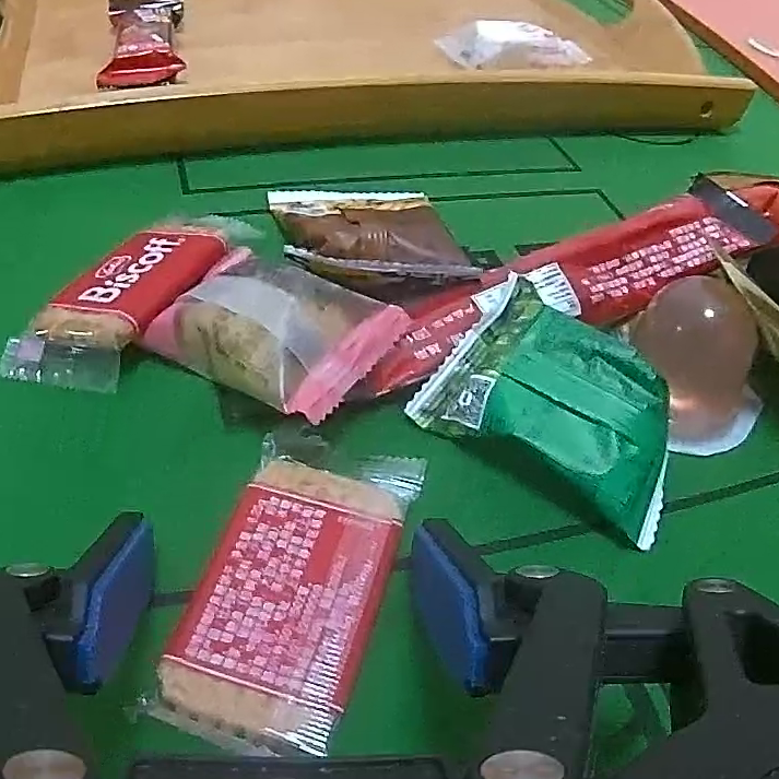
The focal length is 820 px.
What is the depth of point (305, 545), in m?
0.167
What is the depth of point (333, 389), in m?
0.189
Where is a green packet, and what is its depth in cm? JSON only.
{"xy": [567, 392], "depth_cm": 18.2}
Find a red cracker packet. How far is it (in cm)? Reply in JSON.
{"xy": [288, 600], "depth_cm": 15.6}
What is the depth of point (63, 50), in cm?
36.7
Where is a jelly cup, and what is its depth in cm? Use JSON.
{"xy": [698, 338], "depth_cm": 19.1}
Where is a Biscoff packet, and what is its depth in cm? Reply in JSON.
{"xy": [119, 288], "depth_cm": 22.2}
